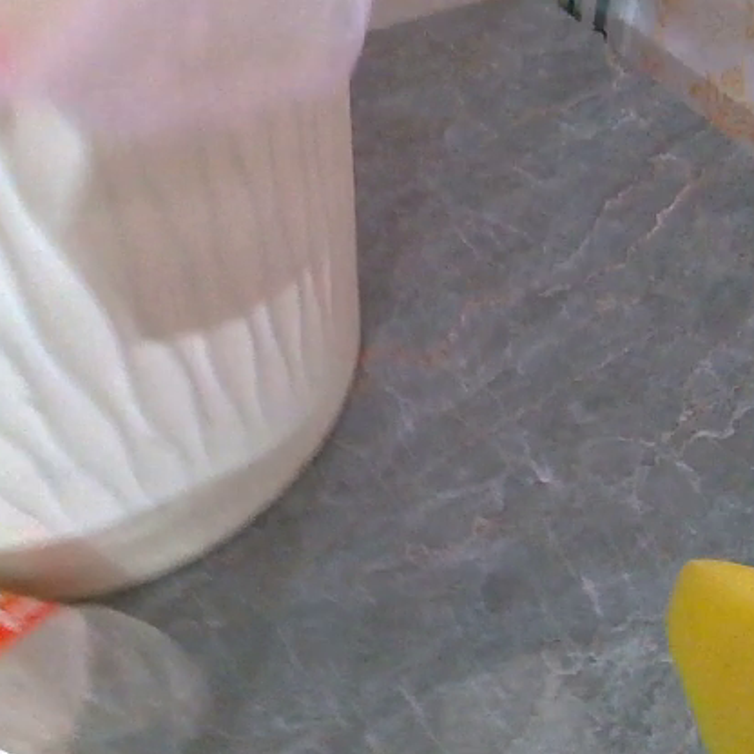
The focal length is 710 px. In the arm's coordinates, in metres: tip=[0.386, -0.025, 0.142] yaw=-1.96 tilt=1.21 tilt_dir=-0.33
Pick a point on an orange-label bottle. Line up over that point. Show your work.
Orange-label bottle: at (62, 678)
Spot straight below the gripper: below the picture
Error right in the picture ≈ -0.082 m
Error up in the picture ≈ 0.020 m
Picture right, in the arm's axes = (cos(yaw), sin(yaw)) = (cos(-1.96), sin(-1.96)) = (-0.379, -0.925)
Picture up, in the arm's axes = (-sin(yaw), cos(yaw)) = (0.925, -0.379)
Move = error right × picture right + error up × picture up = -0.082 × (-0.379, -0.925) + 0.020 × (0.925, -0.379) = (0.050, 0.068) m
New position = tip + move = (0.386, -0.025) + (0.050, 0.068) = (0.436, 0.043) m
Length of the move = √(0.050² + 0.068²) = 0.084 m
Lined up before the move (within 0.02 m)? 0.084 ≥ 0.02, so no
